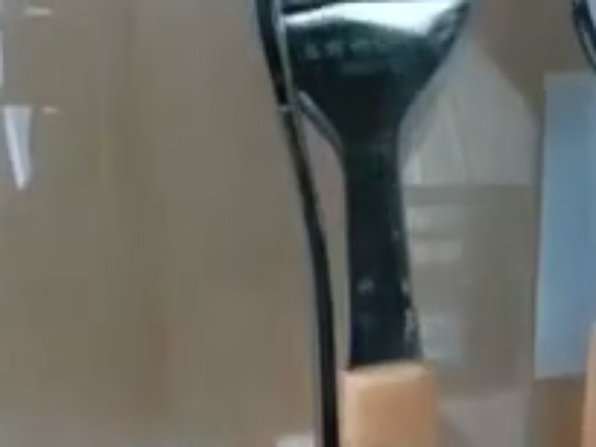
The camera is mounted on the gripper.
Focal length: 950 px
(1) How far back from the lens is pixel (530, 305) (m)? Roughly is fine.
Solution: 0.13 m
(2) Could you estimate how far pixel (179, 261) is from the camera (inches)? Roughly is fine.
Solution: 5 in
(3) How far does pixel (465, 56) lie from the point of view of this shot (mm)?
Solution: 124 mm
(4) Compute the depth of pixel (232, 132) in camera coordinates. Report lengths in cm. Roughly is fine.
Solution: 12 cm
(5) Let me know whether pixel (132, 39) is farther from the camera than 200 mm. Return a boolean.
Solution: false
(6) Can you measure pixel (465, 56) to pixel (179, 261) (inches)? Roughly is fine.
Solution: 2 in
